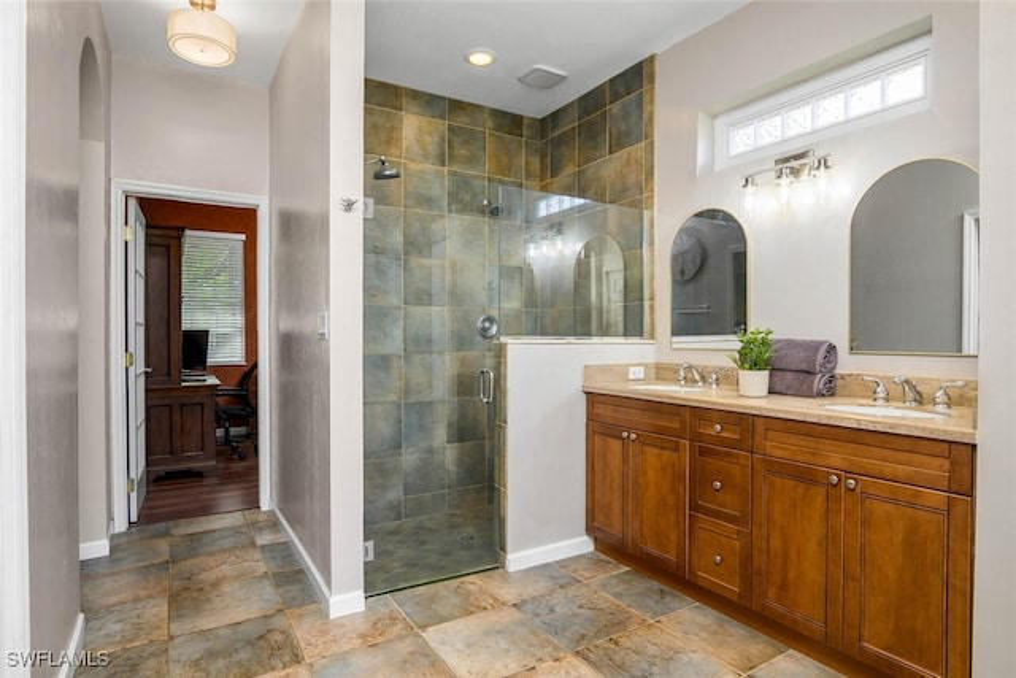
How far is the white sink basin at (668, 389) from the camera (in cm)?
298.2
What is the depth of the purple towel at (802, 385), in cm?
254.7
